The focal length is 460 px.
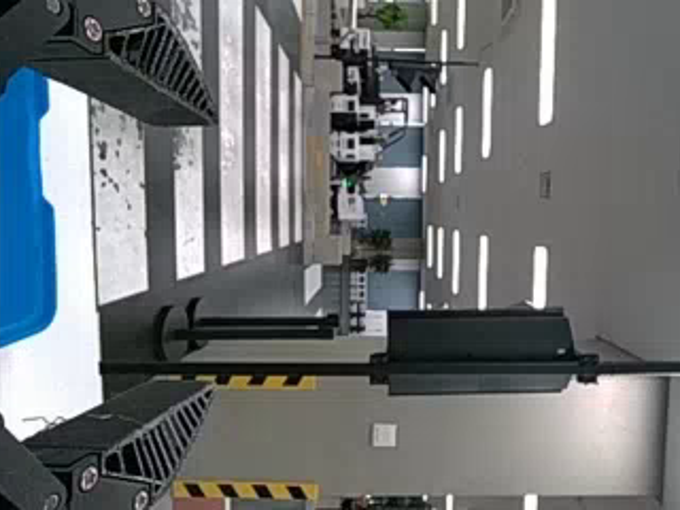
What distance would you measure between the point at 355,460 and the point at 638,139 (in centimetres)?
255.0

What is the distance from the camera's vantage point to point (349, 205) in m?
10.030

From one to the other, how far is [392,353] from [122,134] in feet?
4.957

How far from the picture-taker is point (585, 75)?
3429 mm

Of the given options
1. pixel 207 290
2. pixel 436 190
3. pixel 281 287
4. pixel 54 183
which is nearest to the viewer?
pixel 54 183

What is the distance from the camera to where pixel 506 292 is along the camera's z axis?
541.1 cm

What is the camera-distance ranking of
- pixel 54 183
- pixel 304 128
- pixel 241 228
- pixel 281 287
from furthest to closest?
pixel 304 128 > pixel 281 287 > pixel 241 228 > pixel 54 183

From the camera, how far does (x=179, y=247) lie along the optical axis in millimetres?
2728

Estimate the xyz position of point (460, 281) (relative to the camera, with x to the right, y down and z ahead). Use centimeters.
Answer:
(211.9, 46.8, 793.5)

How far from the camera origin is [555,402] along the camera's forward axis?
2.420m

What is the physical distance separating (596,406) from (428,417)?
930 mm

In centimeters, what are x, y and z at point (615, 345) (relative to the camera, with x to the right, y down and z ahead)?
(184.4, 60.8, 291.2)

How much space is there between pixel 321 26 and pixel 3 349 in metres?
7.481

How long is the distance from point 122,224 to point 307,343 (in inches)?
53.22

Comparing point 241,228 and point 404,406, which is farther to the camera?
point 241,228

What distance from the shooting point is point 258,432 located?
8.313ft

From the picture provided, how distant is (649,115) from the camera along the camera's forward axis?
2.555m

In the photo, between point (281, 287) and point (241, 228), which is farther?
point (281, 287)

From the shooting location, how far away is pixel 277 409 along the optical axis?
2.526 metres

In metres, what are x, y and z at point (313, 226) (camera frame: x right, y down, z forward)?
(-0.402, -0.456, 7.386)

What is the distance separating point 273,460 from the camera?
2530 mm

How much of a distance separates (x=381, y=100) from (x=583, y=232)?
7.616 m

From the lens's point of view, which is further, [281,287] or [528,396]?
[281,287]
